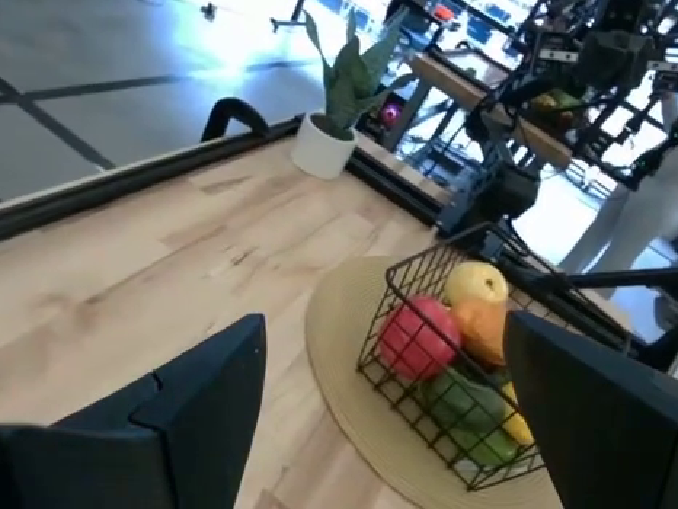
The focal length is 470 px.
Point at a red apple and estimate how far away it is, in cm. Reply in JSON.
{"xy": [416, 348], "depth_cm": 44.2}
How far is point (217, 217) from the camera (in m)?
0.59
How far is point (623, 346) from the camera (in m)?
0.80
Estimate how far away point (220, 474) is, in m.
0.08
